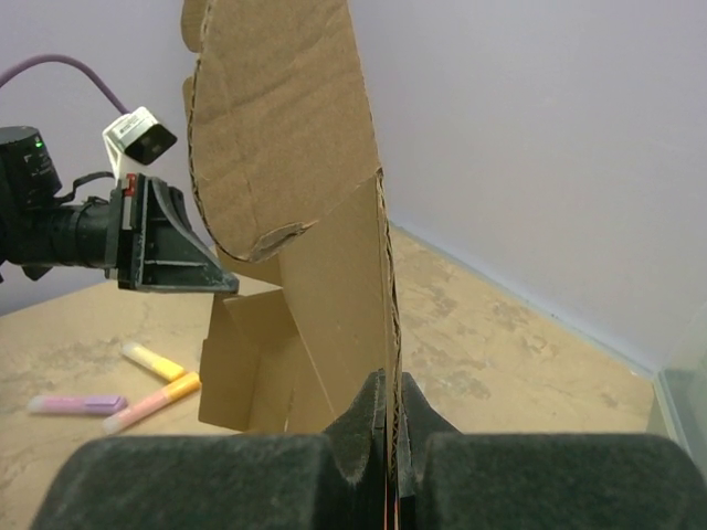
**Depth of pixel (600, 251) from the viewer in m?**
0.637 metres.

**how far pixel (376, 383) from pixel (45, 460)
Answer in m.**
0.605 metres.

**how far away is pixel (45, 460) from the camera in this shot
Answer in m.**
0.568 metres.

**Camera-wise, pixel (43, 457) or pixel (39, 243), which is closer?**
Pixel (39, 243).

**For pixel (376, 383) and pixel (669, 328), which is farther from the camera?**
Pixel (669, 328).

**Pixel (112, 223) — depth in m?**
0.425 metres.

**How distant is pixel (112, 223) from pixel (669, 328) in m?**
0.646 metres.

